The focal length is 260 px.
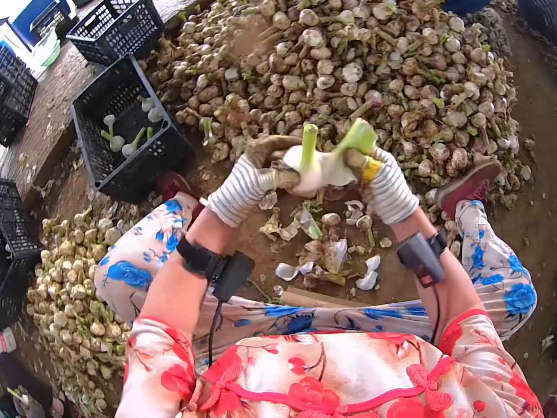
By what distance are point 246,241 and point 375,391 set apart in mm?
592

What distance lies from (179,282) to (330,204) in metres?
0.53

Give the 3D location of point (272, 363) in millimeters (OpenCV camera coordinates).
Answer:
(-8, 149, 214)

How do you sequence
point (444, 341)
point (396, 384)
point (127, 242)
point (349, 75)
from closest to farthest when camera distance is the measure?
point (396, 384)
point (444, 341)
point (127, 242)
point (349, 75)

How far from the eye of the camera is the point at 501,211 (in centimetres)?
62.0

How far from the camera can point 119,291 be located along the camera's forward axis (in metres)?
0.33

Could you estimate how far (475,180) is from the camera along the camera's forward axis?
537 millimetres

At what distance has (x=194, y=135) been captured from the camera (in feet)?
2.65

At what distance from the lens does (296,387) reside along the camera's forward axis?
18.4cm

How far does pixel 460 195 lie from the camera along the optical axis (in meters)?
0.56

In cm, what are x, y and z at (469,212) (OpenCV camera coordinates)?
(48.5, 1.4, 51.5)

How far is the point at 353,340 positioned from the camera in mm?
244

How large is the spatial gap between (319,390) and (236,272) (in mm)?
184

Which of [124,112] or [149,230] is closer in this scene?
[149,230]

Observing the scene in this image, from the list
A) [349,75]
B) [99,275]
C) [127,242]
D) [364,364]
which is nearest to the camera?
[364,364]

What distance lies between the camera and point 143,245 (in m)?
0.42

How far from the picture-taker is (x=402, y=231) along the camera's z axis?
32.1cm

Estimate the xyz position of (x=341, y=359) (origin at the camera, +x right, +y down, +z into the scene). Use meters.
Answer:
(0.060, 0.151, 0.217)

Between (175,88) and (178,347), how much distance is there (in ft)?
2.85

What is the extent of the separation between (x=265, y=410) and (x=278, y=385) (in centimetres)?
3.1

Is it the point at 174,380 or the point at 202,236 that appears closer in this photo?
the point at 174,380

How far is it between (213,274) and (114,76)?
930 mm
